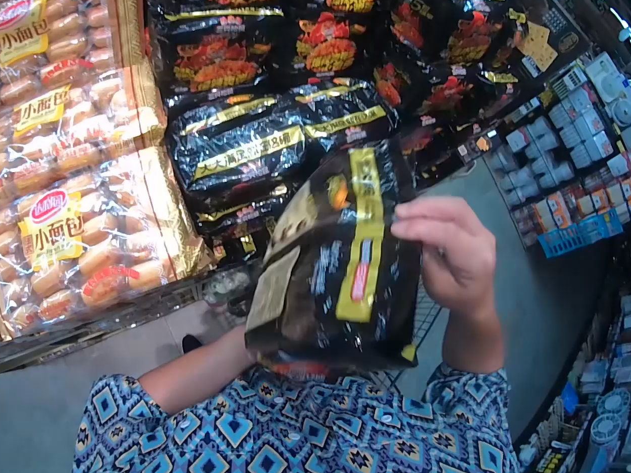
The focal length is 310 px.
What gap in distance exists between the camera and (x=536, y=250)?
2.274 meters

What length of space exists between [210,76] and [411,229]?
38.6 cm

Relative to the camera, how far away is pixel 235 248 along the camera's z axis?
654mm

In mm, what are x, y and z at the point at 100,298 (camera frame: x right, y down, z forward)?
(-281, 85, 329)

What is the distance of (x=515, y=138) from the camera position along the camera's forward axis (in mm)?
2116

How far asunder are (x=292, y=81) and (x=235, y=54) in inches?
5.30

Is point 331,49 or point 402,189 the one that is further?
point 331,49

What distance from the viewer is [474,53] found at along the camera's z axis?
476 millimetres

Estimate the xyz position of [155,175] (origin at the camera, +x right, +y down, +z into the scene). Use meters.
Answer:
(-0.220, -0.082, 0.378)

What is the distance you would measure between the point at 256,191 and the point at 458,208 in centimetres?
40.2

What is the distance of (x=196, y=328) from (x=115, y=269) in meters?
1.114

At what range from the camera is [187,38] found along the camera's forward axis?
32.7 cm

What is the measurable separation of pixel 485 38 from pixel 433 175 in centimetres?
55.4

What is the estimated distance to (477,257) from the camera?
0.215 metres

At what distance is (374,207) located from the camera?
0.276 metres

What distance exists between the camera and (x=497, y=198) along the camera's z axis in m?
2.425

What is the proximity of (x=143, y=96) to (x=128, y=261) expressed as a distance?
235mm

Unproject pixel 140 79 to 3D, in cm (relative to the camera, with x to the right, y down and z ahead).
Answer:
(-25.8, -23.2, 36.2)

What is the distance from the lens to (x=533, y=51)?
1.750ft
